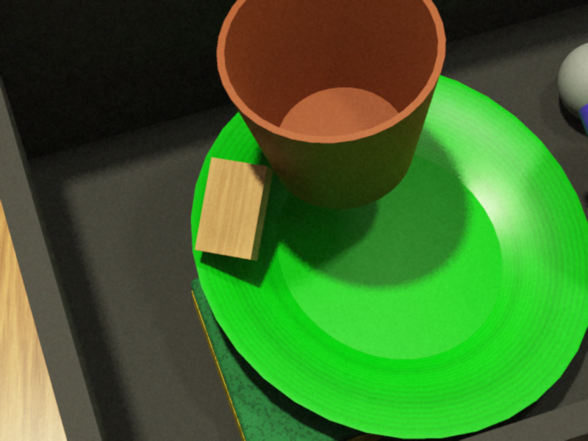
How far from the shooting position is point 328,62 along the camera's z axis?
2.087ft

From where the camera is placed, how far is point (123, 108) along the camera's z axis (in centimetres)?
68.9

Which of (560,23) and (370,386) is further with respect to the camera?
(560,23)

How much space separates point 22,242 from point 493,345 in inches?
9.36

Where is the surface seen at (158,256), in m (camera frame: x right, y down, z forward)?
(-0.064, 0.017, 0.681)

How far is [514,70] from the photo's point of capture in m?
0.729

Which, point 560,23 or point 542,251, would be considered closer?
point 542,251

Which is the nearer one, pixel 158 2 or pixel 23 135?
pixel 158 2

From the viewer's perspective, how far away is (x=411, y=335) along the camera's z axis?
642 mm

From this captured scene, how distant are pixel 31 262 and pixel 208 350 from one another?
0.584ft

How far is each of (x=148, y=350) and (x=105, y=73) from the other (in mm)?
128

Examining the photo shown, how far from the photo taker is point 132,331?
2.182 feet

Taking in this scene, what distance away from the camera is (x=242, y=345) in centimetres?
61.0

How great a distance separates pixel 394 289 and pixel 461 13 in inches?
6.01

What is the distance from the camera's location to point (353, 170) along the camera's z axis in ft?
1.901

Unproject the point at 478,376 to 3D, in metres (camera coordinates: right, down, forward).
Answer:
(0.081, 0.069, 0.632)

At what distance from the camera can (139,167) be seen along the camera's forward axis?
702mm
